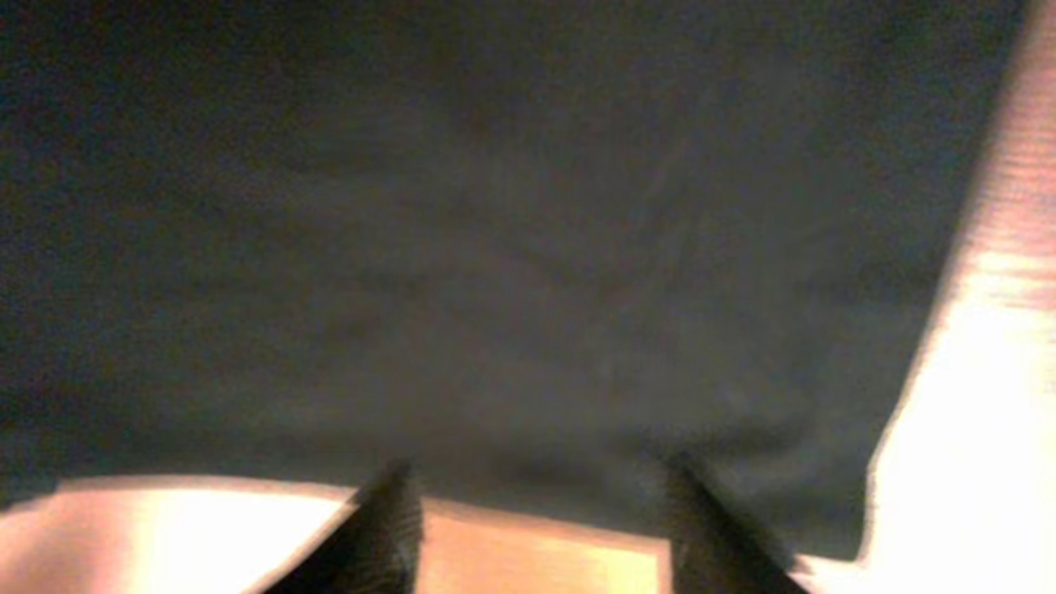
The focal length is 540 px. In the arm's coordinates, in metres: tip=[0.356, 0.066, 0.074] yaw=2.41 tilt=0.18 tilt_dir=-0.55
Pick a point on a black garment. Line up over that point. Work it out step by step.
Black garment: at (515, 241)
Spot straight below the gripper: (573, 285)
Error right in the image: about -0.018 m
Error up in the image: about 0.013 m
Image right, in the arm's axes = (cos(yaw), sin(yaw)) = (cos(2.41), sin(2.41)) = (-0.744, 0.668)
Image up, in the arm's axes = (-sin(yaw), cos(yaw)) = (-0.668, -0.744)
Move = error right * image right + error up * image up = -0.018 * (-0.744, 0.668) + 0.013 * (-0.668, -0.744) = (0.005, -0.022) m
Goal = tip + move = (0.356, 0.066) + (0.005, -0.022) = (0.361, 0.044) m
Length of the move = sqrt(0.005^2 + (-0.022)^2) = 0.023 m
Already lined up (within 0.02 m)? 0.023 >= 0.02, so no
